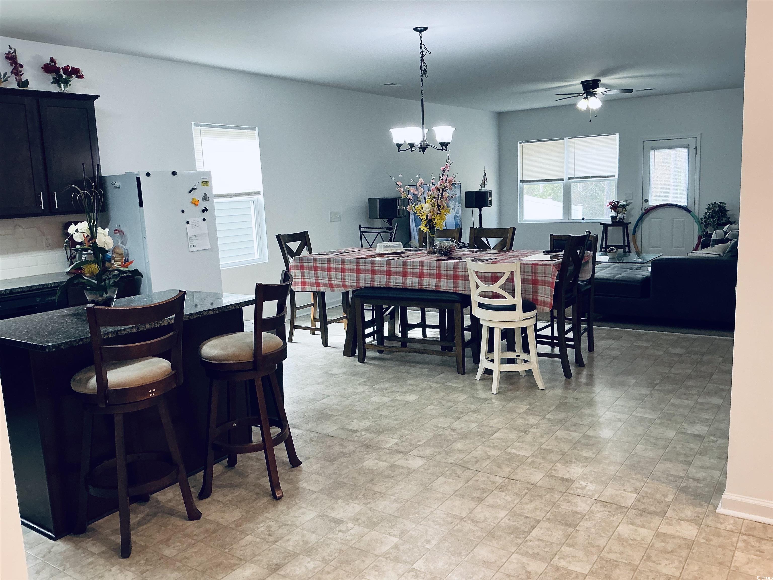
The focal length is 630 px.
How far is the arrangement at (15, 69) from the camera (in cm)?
469.8
